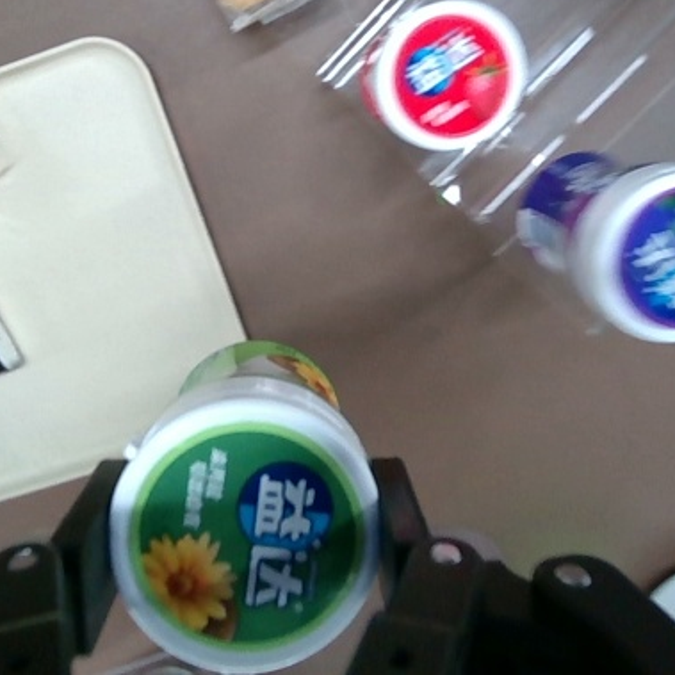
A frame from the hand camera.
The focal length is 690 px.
Any idea how wide the green label near (243, 517) is?
[1] 0.096m [2] 0.211m [3] 0.044m
[3]
